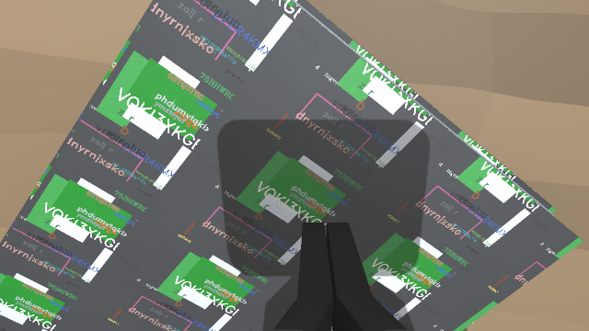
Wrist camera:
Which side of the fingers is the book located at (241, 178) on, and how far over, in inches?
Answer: Probably 1.0 inches to the left.
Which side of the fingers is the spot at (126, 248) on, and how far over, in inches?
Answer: Probably 2.6 inches to the left.
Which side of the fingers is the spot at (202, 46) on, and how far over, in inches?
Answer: Probably 1.3 inches to the left.
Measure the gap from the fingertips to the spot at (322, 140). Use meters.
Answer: I'd put it at 0.033 meters.
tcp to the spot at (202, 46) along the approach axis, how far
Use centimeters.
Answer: About 2.7 centimeters.
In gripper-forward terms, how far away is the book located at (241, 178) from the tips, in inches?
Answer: Roughly 1.1 inches.
